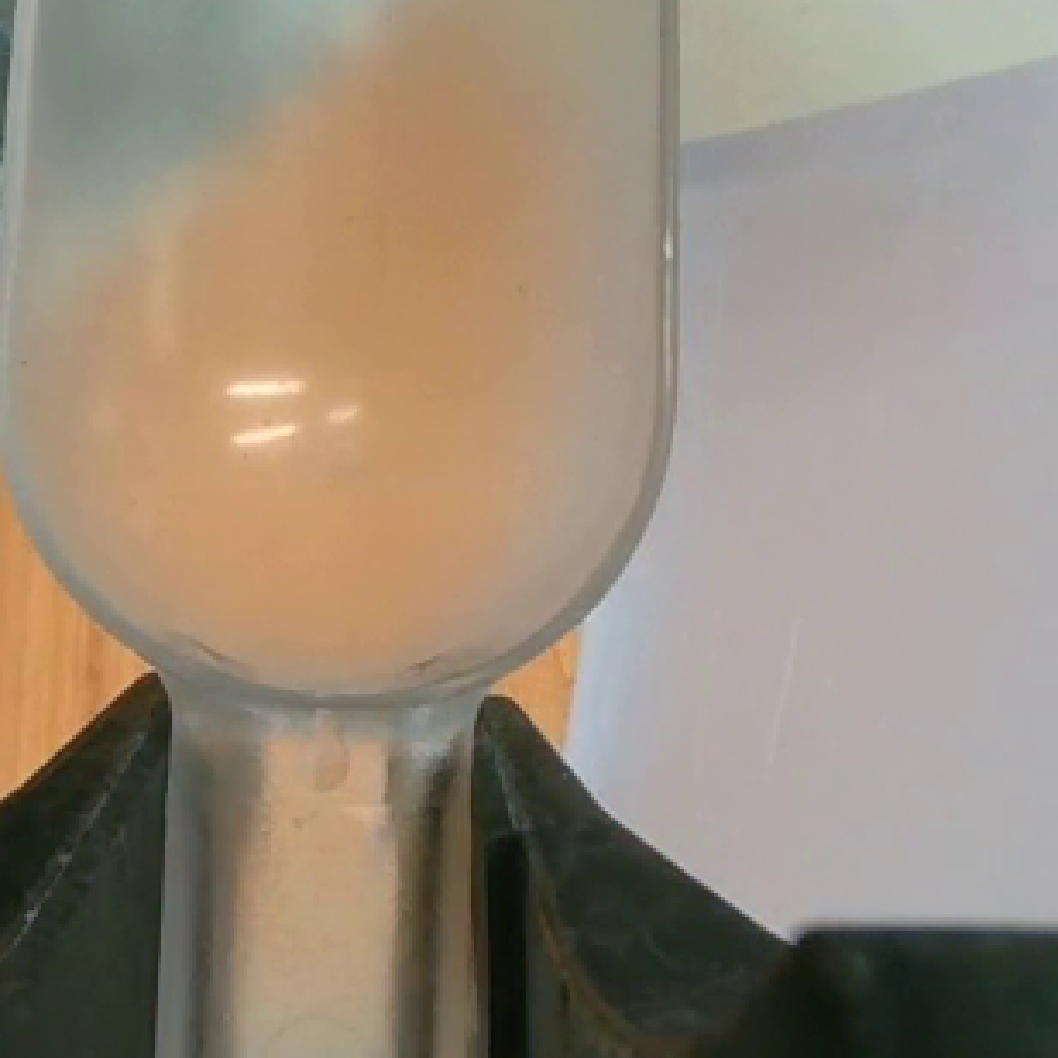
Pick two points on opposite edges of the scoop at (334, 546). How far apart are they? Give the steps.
True span ≈ 5.3 cm
Edge pixels: (42, 546), (630, 546)
Span in the image = 630 - 42 = 588 px
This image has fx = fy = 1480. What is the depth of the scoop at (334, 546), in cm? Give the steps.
Distance from the camera = focal length × true span / span in the image = 1480 × 5.3 / 588 = 13.3 cm
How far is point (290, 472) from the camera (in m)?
0.13
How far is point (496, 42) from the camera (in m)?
0.14
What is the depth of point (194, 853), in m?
0.13
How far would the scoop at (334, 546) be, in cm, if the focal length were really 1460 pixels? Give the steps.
Distance from the camera = focal length × true span / span in the image = 1460 × 5.3 / 588 = 13.2 cm
